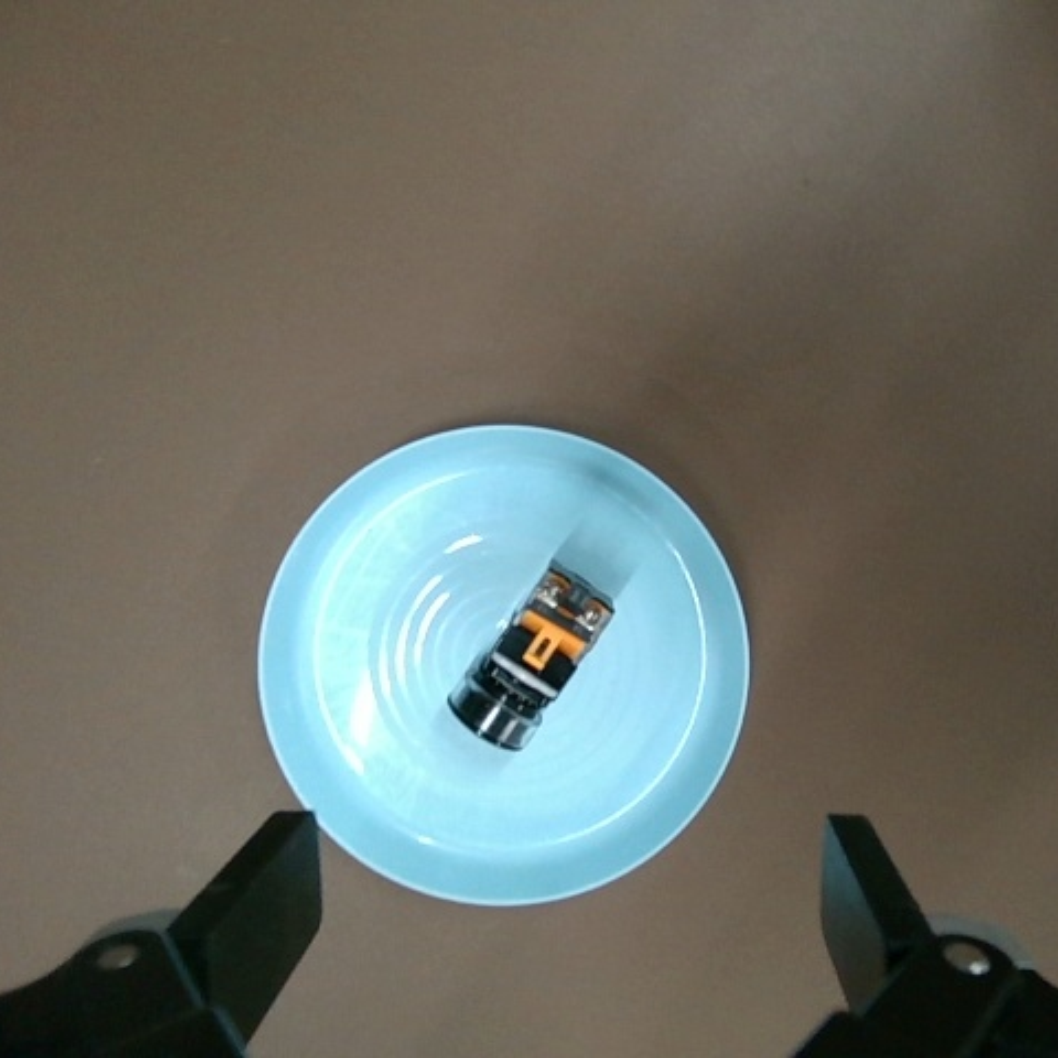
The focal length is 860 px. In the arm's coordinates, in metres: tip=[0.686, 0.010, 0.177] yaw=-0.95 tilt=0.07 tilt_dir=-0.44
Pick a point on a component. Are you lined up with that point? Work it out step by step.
Component: at (519, 677)
Where the gripper would land: (574, 671)
Error right in the picture ≈ -0.020 m
Error up in the picture ≈ 0.005 m
Picture right, in the arm's axes = (cos(yaw), sin(yaw)) = (cos(-0.95), sin(-0.95)) = (0.582, -0.813)
Picture up, in the arm's axes = (-sin(yaw), cos(yaw)) = (0.813, 0.582)
Move = error right · picture right + error up · picture up = -0.020 · (0.582, -0.813) + 0.005 · (0.813, 0.582) = (-0.008, 0.019) m
Target = tip + move = (0.686, 0.010) + (-0.008, 0.019) = (0.678, 0.029) m
Distance to move = √((-0.008)² + 0.019²) = 0.021 m
Lined up (within 0.02 m)? 0.021 ≥ 0.02, so no
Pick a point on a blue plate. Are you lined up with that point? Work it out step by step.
Blue plate: at (411, 567)
Where the gripper would land: (574, 671)
Error right in the picture ≈ -0.063 m
Error up in the picture ≈ 0.043 m
Picture right, in the arm's axes = (cos(yaw), sin(yaw)) = (cos(-0.95), sin(-0.95)) = (0.582, -0.813)
Picture up, in the arm's axes = (-sin(yaw), cos(yaw)) = (0.813, 0.582)
Move = error right · picture right + error up · picture up = -0.063 · (0.582, -0.813) + 0.043 · (0.813, 0.582) = (-0.002, 0.076) m
Target = tip + move = (0.686, 0.010) + (-0.002, 0.076) = (0.684, 0.086) m
Distance to move = √((-0.002)² + 0.076²) = 0.076 m
Lined up (within 0.02 m)? 0.076 ≥ 0.02, so no
